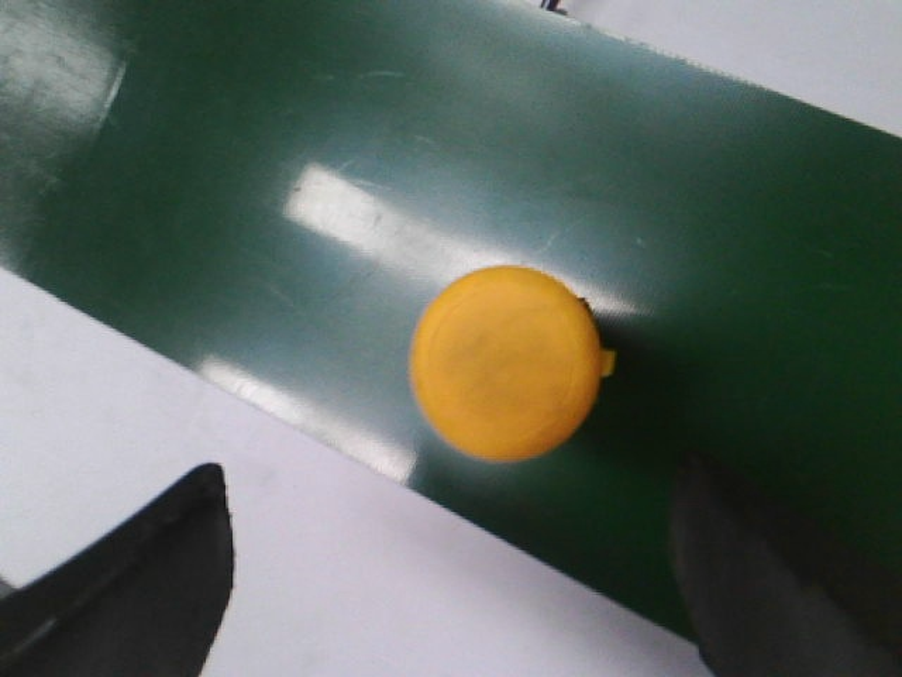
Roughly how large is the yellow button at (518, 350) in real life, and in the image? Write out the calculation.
True span ≈ 3.5 cm
Edge pixels: (438, 431), (574, 294)
Span in pixels = √((574 - 438)² + (431 - 294)²) = 193 px
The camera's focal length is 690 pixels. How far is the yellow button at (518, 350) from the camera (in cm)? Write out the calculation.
Depth = focal length · true span / span in pixels = 690 · 3.5 / 193 = 12.5 cm
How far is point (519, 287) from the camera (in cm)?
12.3
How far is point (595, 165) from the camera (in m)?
0.207
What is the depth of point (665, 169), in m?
0.203
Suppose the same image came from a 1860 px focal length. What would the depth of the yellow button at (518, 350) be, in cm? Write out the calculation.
Depth = focal length · true span / span in pixels = 1860 · 3.5 / 193 = 33.7 cm
